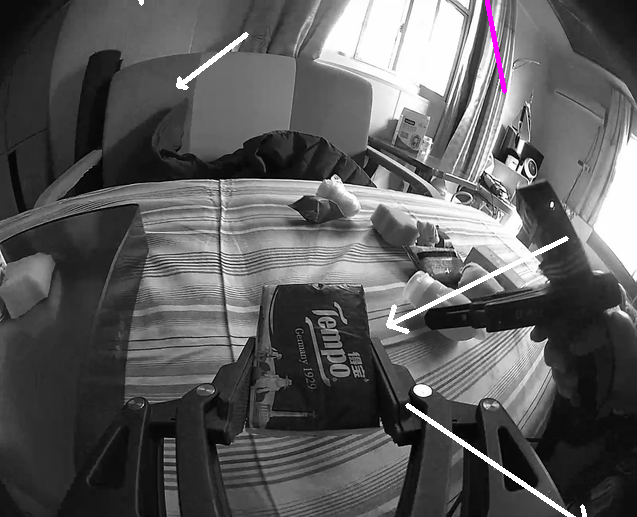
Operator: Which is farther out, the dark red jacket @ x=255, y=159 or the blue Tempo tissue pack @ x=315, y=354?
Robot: The dark red jacket is further away.
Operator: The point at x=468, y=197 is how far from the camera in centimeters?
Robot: 104.4 centimeters, roughly.
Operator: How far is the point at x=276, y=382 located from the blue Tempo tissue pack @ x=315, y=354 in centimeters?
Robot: That's roughly 1.9 centimeters.
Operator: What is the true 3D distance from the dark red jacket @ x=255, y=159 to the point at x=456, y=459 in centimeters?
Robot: Close to 65.4 centimeters.
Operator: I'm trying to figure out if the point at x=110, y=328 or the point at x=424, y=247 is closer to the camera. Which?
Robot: The point at x=110, y=328 is nearer the lens.
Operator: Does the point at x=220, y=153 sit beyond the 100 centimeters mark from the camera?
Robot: No
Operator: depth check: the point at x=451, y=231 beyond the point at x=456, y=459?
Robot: Yes
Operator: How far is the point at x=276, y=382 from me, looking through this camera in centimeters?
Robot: 9.0 centimeters from the camera.
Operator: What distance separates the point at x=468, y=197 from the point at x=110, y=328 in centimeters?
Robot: The distance is about 140.1 centimeters.
